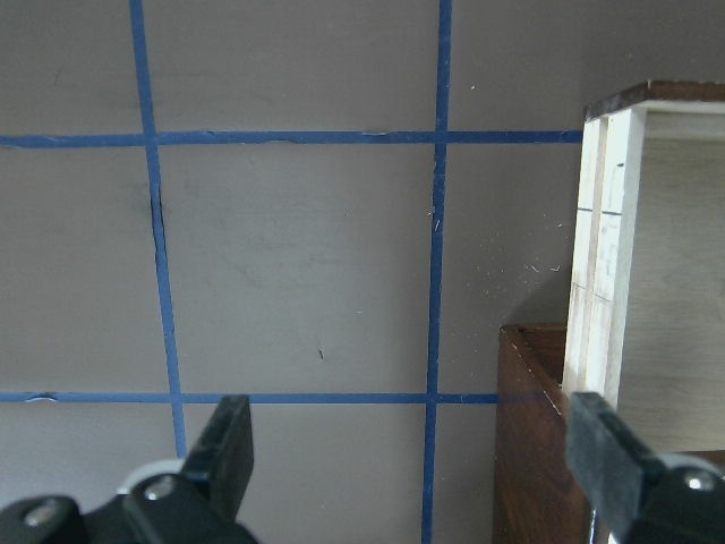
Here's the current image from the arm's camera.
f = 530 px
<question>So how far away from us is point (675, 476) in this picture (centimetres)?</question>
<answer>9.8</answer>
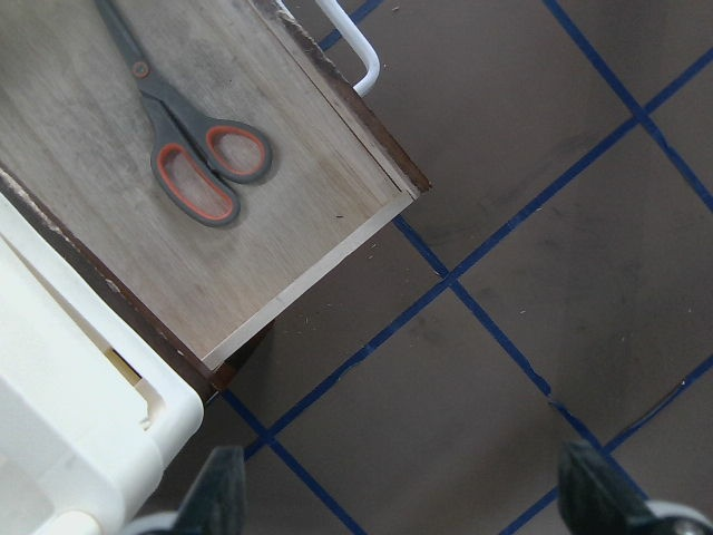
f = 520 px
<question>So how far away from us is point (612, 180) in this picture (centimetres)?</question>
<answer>49.9</answer>
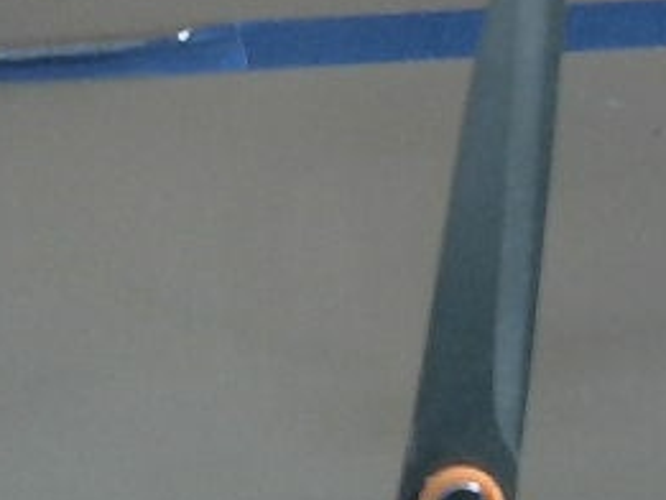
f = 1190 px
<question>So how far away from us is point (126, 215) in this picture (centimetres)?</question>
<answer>24.7</answer>
